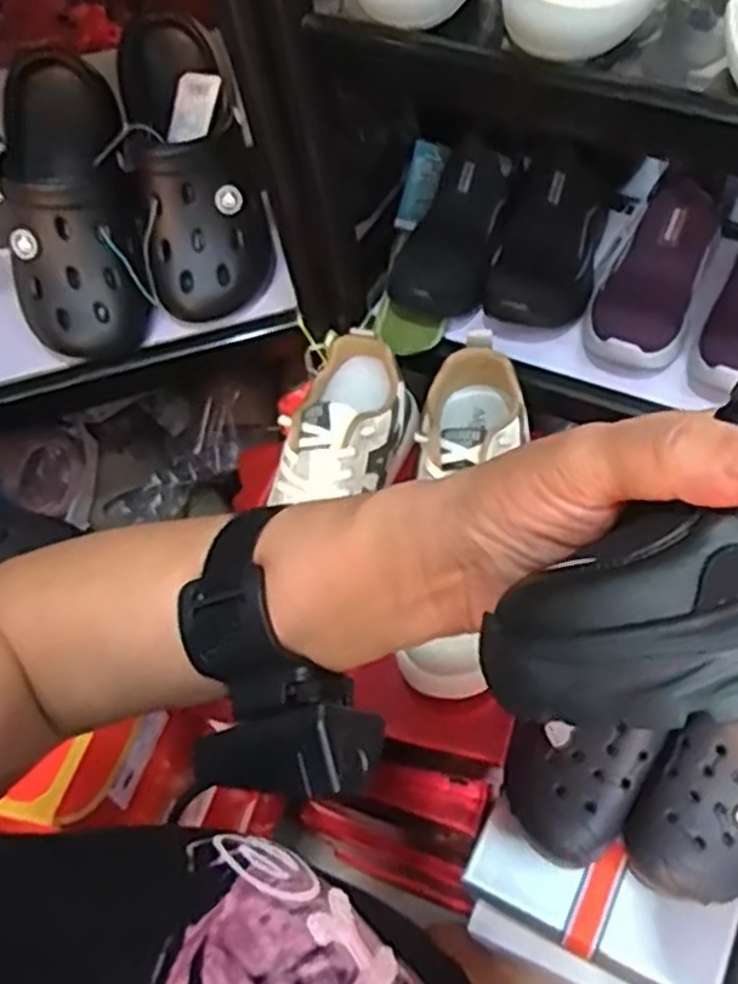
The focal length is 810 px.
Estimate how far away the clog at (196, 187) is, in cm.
74.5
